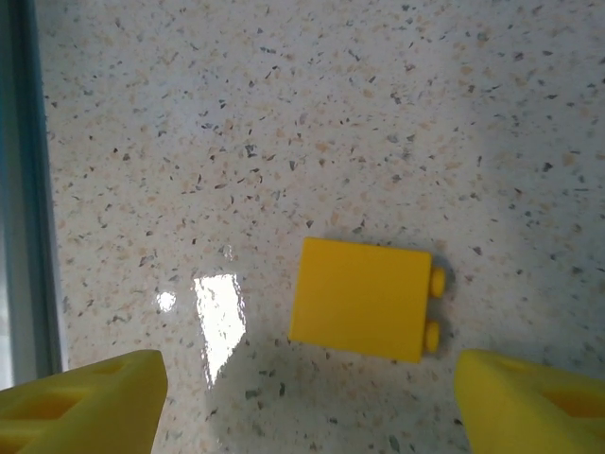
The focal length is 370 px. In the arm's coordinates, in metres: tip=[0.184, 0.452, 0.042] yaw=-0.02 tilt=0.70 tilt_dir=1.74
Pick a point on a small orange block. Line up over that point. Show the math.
Small orange block: at (362, 293)
Going straight down, the gripper lands at: (323, 356)
Offset right in the image: about 0.014 m
Offset up in the image: about 0.019 m
Image right, in the arm's axes = (cos(yaw), sin(yaw)) = (cos(-0.02), sin(-0.02)) = (1.000, -0.020)
Image up, in the arm's axes = (-sin(yaw), cos(yaw)) = (0.020, 1.000)
Move = offset right * image right + offset up * image up = 0.014 * (1.000, -0.020) + 0.019 * (0.020, 1.000) = (0.014, 0.019) m
Goal = tip + move = (0.184, 0.452) + (0.014, 0.019) = (0.198, 0.471) m
Distance to move = sqrt(0.014^2 + 0.019^2) = 0.024 m
Lined up already (within 0.02 m)? 0.024 >= 0.02, so no
